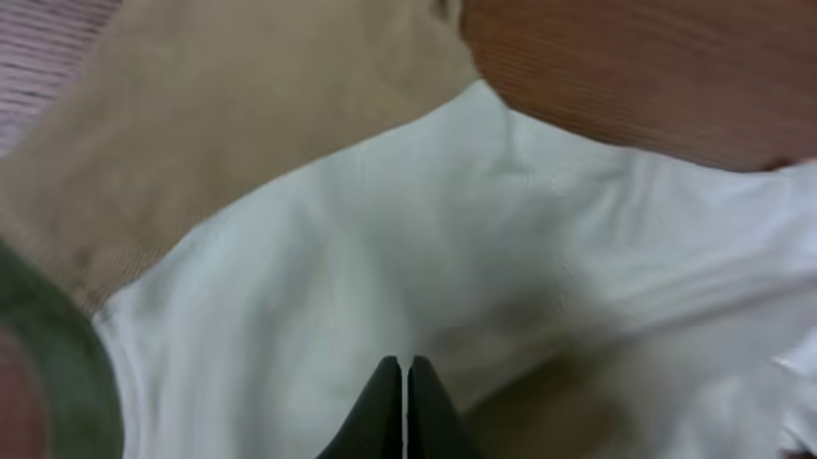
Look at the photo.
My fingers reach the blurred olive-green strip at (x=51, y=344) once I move 90 millimeters left, 1 millimeter up and 9 millimeters forward.
